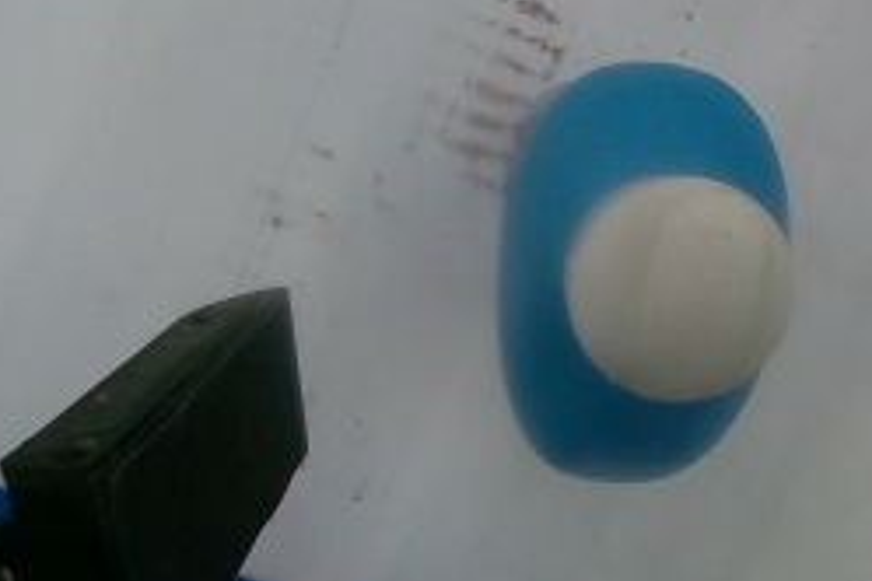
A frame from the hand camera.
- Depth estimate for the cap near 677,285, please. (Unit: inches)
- 3.9 in
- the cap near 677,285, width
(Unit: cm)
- 3.1 cm
